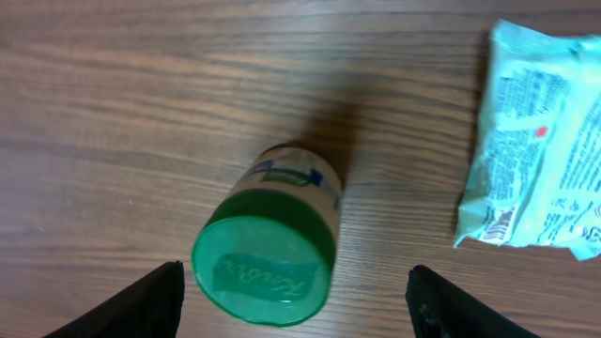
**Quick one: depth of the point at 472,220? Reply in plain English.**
Roughly 7.0 inches.

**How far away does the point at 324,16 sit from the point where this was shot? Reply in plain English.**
Somewhere near 6.5 inches.

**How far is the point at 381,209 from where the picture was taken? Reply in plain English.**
About 8.1 inches from the camera.

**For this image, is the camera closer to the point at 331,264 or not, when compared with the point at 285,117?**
Yes

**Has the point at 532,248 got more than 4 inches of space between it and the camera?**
Yes

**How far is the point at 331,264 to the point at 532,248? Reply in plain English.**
Close to 5.9 inches.

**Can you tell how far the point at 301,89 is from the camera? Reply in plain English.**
Roughly 7.2 inches.

